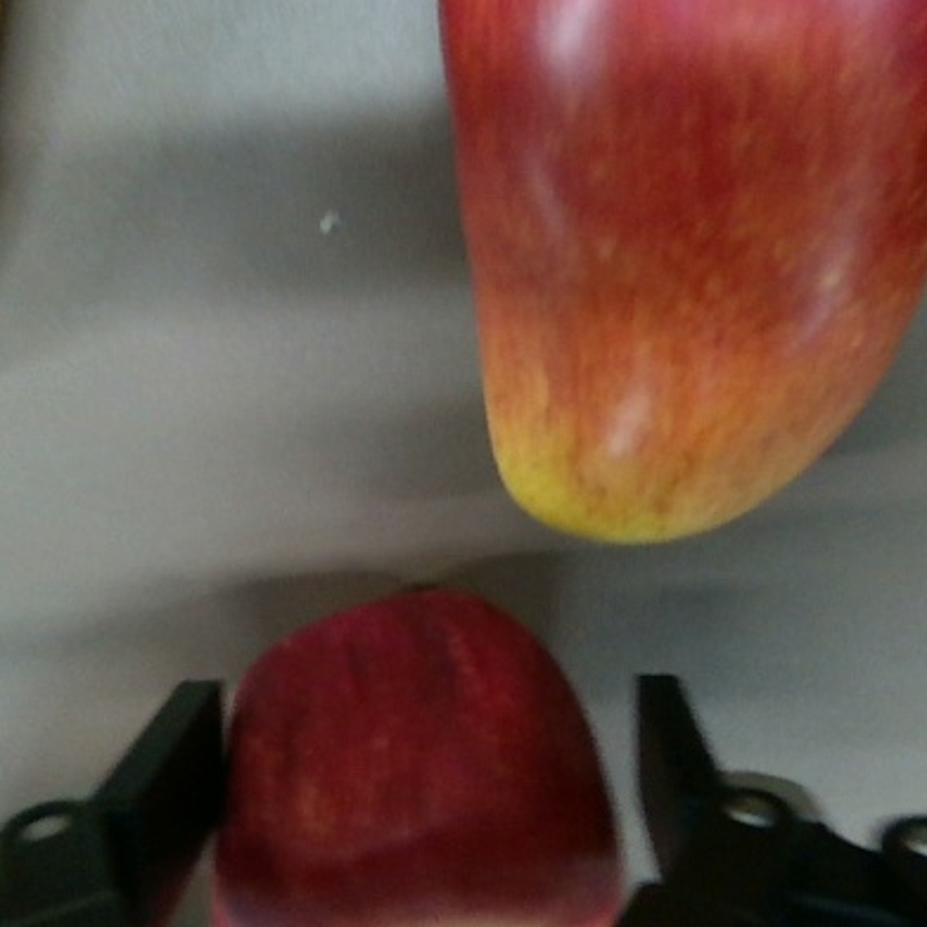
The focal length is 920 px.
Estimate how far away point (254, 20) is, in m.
0.141
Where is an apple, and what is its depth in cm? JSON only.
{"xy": [418, 778], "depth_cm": 13.0}
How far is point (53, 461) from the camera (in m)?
0.170
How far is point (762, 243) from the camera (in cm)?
10.0
